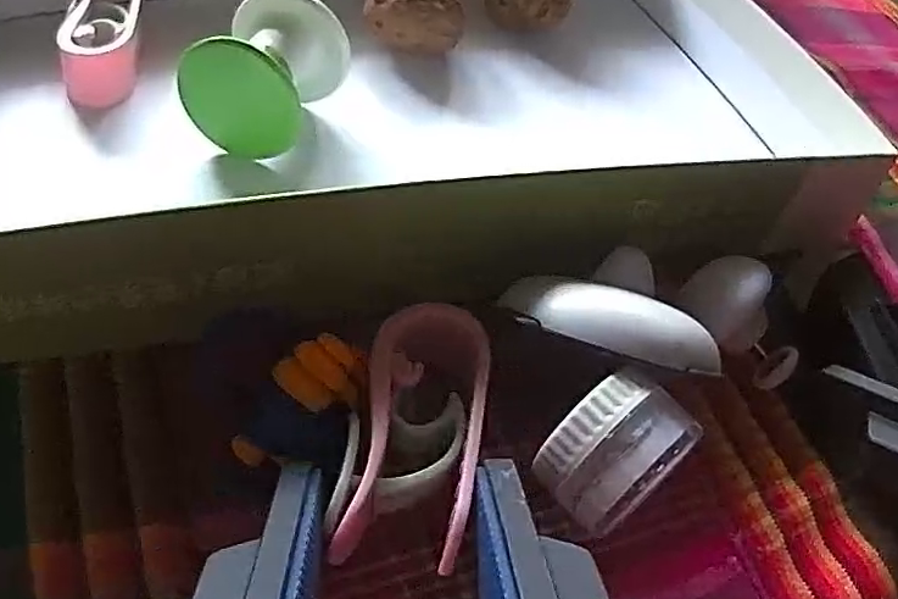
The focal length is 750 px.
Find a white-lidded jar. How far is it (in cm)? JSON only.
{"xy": [622, 451], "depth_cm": 11.7}
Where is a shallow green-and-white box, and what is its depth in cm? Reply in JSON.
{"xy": [345, 242], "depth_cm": 13.5}
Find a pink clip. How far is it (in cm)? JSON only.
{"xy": [96, 54], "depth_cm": 17.8}
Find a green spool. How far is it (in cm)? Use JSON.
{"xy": [260, 71], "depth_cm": 16.0}
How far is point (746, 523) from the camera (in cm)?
13.4
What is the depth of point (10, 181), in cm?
16.9
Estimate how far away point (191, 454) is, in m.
0.13
